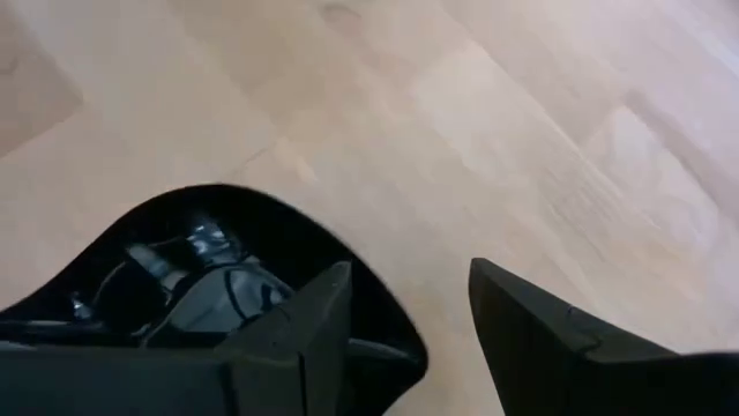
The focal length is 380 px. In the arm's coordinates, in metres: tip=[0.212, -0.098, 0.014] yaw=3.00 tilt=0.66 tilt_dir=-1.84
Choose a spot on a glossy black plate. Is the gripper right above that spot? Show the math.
Glossy black plate: at (208, 273)
Where the gripper would land: (394, 283)
Error right in the image ≈ -0.064 m
Error up in the image ≈ 0.002 m
Image right, in the arm's axes = (cos(yaw), sin(yaw)) = (cos(3.00), sin(3.00)) = (-0.990, 0.141)
Image up, in the arm's axes = (-sin(yaw), cos(yaw)) = (-0.141, -0.990)
Move = error right * image right + error up * image up = -0.064 * (-0.990, 0.141) + 0.002 * (-0.141, -0.990) = (0.063, -0.011) m
Goal = tip + move = (0.212, -0.098) + (0.063, -0.011) = (0.275, -0.109) m
Distance to move = sqrt(0.063^2 + (-0.011)^2) = 0.064 m
Lined up (within 0.02 m)? 0.064 >= 0.02, so no
